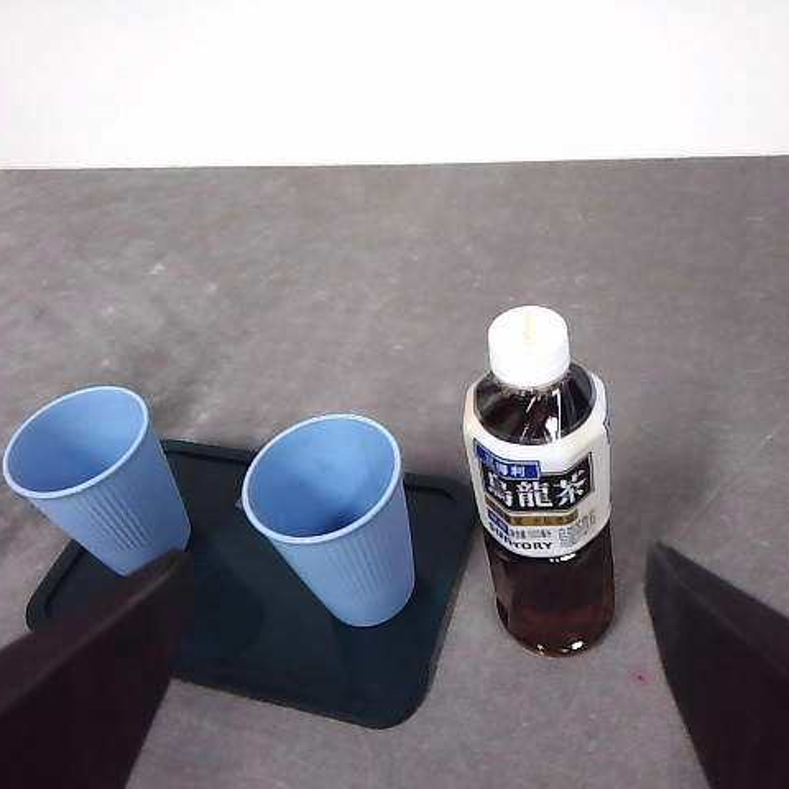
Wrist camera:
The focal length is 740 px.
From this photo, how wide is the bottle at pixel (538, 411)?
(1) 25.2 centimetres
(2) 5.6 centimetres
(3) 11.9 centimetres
2

